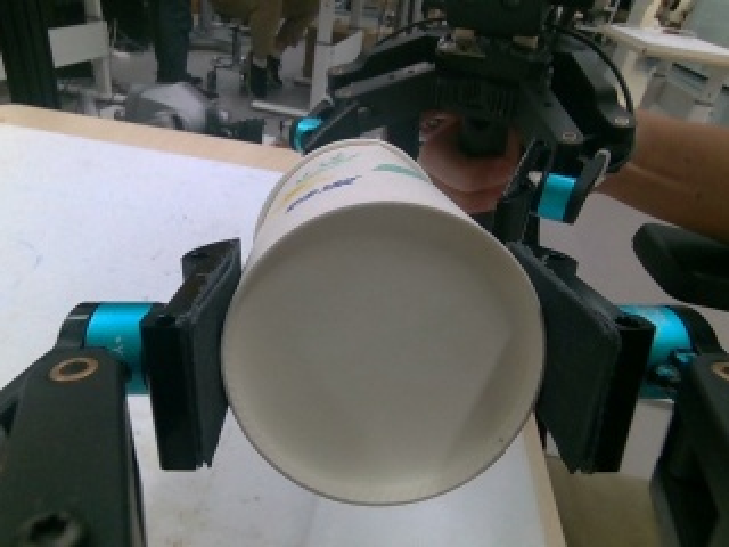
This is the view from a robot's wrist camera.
**Question:** Where along the depth axis is the point at (272, 117), counting from the camera? No need to be exact. Use a full sentence.
**Answer:** Along the camera's viewing axis, the point at (272, 117) is 2594 mm out.

**Question:** What's the distance from my viewpoint to the point at (308, 523)? No need to be exact. Use a full sentence.
**Answer:** The estimated depth of the point at (308, 523) from the camera is 199 mm.

**Question:** For this photo, is the point at (83, 338) or the point at (140, 459) closer to the camera? Use a full sentence.
**Answer:** Between the point at (83, 338) and the point at (140, 459), the one more in the foreground is the point at (83, 338).

